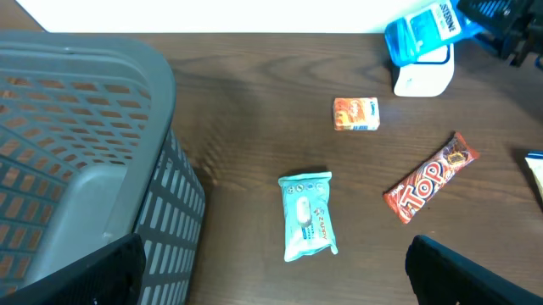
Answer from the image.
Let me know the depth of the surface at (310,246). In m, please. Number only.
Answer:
0.392
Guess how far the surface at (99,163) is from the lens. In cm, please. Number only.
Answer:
45.7
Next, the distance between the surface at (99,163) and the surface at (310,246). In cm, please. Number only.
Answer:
36.7
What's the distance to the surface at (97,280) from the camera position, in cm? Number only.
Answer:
7.4
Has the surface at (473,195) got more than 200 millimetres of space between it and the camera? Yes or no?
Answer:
Yes.
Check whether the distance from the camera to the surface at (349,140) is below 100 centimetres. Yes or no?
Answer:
Yes.
